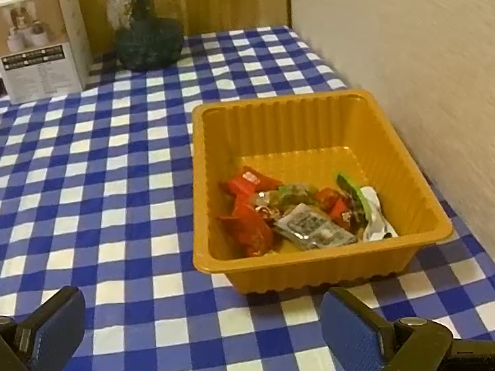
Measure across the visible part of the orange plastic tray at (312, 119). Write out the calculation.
Physical size ≈ 21.2 cm
Edge pixels: (193, 205), (424, 178)
Apparent size = √((424 - 193)² + (205 - 178)²) = 233 px
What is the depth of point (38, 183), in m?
0.62
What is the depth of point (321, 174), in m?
0.56
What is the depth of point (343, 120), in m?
0.59
